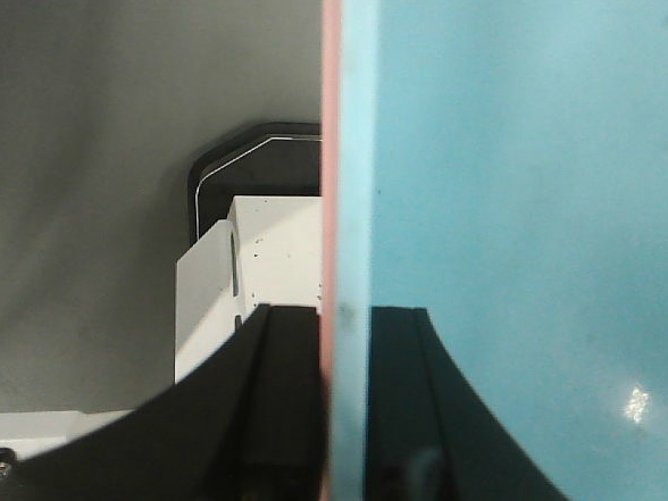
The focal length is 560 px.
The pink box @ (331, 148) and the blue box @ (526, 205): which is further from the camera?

The blue box.

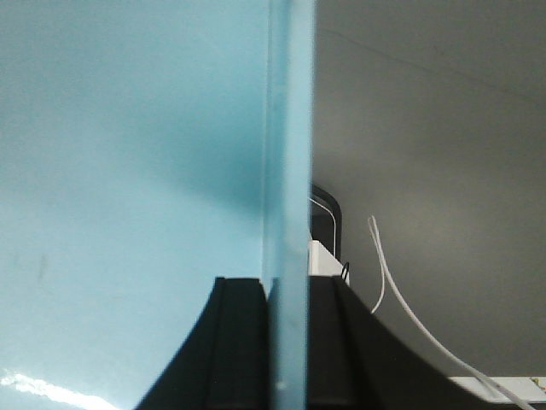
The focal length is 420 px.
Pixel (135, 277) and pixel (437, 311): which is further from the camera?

Pixel (437, 311).

